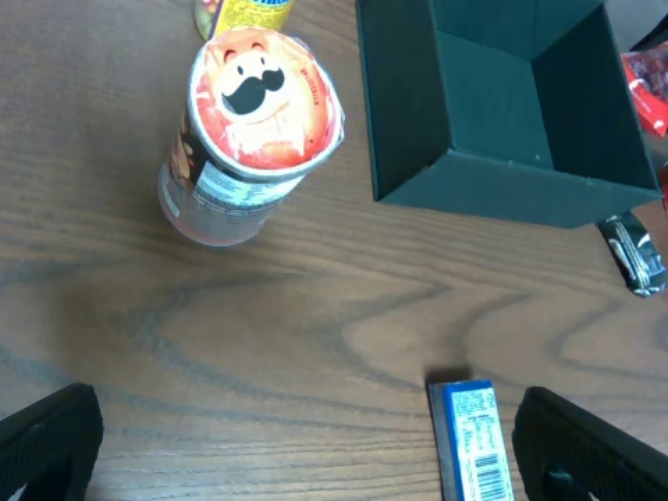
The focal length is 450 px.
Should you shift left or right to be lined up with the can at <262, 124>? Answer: left
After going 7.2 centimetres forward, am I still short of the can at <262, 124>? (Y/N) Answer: Y
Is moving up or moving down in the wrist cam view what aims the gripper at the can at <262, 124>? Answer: up
